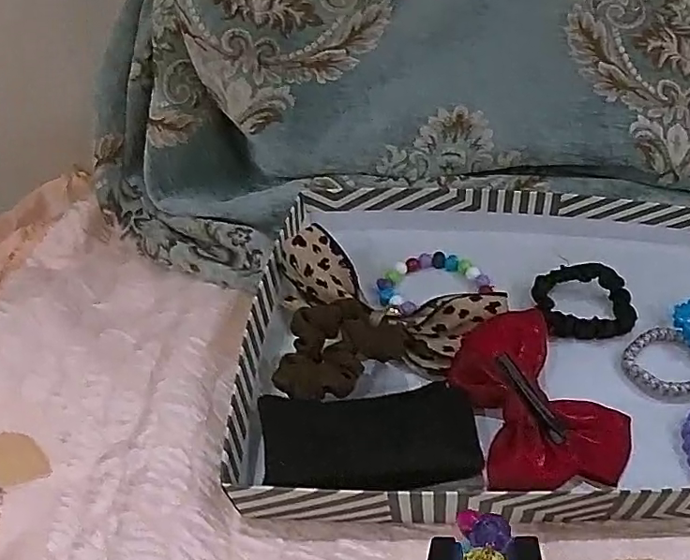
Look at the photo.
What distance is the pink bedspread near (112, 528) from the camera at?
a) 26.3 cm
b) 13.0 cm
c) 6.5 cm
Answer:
a)
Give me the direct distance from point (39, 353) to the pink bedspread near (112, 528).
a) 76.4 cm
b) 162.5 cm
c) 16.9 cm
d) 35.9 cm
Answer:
c)
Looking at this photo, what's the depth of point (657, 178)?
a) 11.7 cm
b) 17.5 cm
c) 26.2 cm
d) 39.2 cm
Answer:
d)
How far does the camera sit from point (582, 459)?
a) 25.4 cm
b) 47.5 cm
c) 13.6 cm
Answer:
a)
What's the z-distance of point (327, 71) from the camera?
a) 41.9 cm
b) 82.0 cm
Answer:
a)
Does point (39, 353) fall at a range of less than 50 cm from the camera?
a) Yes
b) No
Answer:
a)
